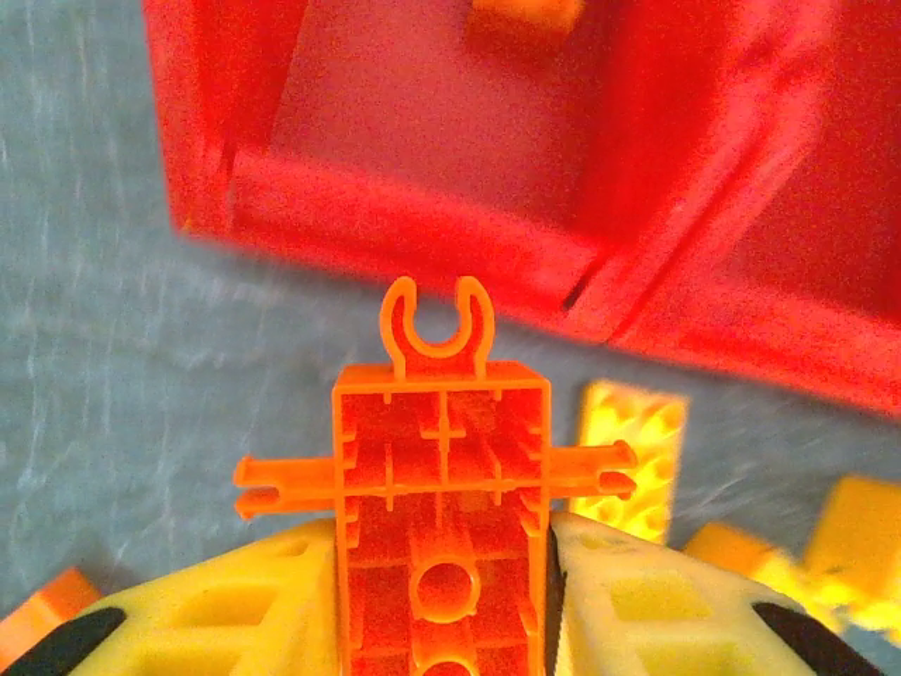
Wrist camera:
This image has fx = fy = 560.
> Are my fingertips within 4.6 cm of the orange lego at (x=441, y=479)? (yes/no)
yes
